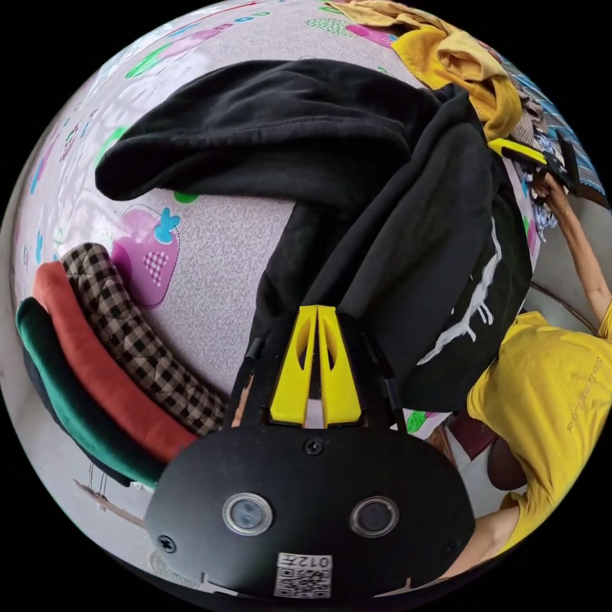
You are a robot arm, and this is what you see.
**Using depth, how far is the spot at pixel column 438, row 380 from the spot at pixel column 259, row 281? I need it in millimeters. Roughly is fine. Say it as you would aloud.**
Four hundred twenty-one millimetres.

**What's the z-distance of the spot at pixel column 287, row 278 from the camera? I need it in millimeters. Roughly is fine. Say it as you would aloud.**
One hundred ninety-one millimetres.

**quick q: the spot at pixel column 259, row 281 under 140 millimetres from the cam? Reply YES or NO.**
NO.

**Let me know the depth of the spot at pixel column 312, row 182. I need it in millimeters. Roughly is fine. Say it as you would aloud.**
One hundred forty-seven millimetres.

